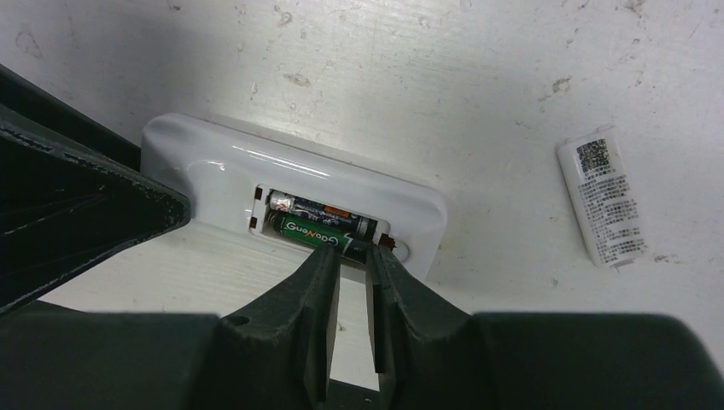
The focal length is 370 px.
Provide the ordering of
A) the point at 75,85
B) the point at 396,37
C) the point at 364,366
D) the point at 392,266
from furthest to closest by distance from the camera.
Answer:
the point at 364,366 > the point at 75,85 > the point at 396,37 > the point at 392,266

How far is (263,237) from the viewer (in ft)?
0.524

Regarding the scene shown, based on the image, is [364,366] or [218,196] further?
[364,366]

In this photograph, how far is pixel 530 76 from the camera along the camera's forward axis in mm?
141

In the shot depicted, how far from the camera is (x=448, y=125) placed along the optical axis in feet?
0.497

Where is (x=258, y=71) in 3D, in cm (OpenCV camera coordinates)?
(-4.2, -5.5, 15.3)

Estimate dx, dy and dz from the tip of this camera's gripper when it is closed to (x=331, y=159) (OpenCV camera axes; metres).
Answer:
(-0.009, -0.038, 0.013)

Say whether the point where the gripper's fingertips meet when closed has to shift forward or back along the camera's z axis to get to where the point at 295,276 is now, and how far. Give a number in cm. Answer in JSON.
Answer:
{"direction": "back", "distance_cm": 4.5}

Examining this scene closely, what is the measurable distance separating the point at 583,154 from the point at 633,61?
0.037m

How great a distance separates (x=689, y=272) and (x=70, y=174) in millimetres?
240

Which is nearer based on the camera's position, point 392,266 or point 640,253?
point 392,266

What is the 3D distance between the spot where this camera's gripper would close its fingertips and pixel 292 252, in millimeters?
30

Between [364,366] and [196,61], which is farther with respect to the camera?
[364,366]

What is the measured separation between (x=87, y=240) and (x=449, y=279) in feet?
0.482

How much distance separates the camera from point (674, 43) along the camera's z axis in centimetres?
13.1

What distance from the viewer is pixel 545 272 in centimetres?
16.9

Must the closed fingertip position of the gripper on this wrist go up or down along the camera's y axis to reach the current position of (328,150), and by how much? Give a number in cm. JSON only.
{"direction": "up", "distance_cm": 4.2}

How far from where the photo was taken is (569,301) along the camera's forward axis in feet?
0.567

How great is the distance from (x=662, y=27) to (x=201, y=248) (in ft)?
0.703

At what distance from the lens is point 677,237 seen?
0.509ft

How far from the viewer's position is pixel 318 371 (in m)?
0.103

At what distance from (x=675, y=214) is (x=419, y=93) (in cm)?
11.8

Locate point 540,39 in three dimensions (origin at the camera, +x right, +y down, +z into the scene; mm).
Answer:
(67, -61, 136)

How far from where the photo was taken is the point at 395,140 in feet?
0.513

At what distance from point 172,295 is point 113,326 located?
193 millimetres

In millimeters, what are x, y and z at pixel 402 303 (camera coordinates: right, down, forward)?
(10, 22, 84)

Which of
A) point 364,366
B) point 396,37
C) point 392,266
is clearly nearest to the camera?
point 392,266
